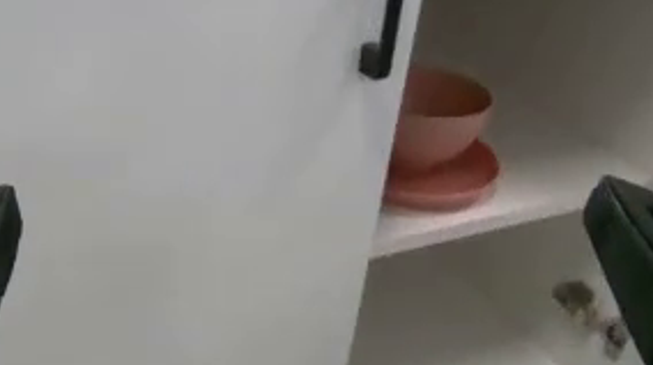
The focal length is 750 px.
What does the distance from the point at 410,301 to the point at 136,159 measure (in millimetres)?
631

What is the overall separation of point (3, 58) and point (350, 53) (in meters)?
0.219

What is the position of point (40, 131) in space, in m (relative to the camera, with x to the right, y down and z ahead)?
(-0.157, -0.028, 0.403)

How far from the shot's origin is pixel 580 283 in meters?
0.915

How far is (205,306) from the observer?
20.67 inches

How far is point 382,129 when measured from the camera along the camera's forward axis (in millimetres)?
552

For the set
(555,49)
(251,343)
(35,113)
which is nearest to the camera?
(35,113)

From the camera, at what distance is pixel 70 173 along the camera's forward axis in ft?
1.385

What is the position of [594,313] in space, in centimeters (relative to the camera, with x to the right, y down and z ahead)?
(31.1, 15.5, 89.9)

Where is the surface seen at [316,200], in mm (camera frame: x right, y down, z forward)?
(-9, 14, 545)

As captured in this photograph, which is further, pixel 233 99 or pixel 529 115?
pixel 529 115

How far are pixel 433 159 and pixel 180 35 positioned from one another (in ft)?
1.176

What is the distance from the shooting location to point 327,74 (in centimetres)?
49.8

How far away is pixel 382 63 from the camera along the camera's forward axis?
507 millimetres

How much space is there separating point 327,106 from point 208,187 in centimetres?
9.8

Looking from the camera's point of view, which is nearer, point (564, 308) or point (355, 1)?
point (355, 1)

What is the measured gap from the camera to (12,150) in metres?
0.400

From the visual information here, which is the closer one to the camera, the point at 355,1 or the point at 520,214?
the point at 355,1

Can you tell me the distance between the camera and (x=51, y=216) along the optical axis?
1.401 ft

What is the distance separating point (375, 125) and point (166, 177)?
163 mm

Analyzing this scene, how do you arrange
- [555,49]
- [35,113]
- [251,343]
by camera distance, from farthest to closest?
[555,49]
[251,343]
[35,113]

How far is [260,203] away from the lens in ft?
1.685

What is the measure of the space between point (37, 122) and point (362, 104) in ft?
0.726
